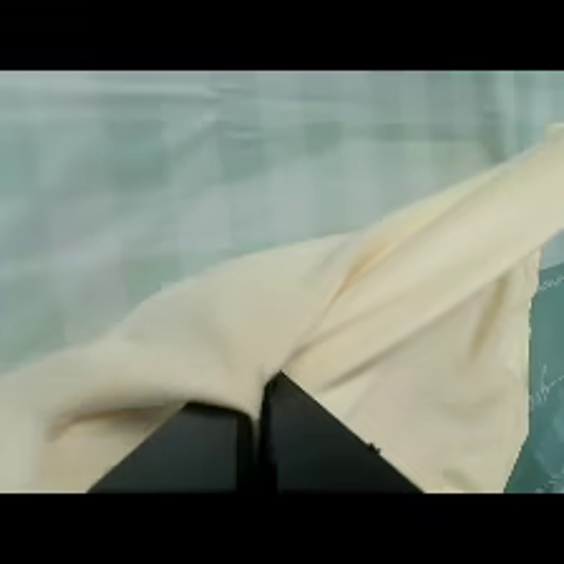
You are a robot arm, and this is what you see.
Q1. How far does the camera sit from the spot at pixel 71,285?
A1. It's 323mm away.

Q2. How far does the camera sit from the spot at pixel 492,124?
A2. It's 583mm away.

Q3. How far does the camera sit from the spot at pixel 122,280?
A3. It's 342mm away.

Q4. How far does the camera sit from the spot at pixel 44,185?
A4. It's 313mm away.

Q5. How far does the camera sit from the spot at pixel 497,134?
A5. It's 590mm away.

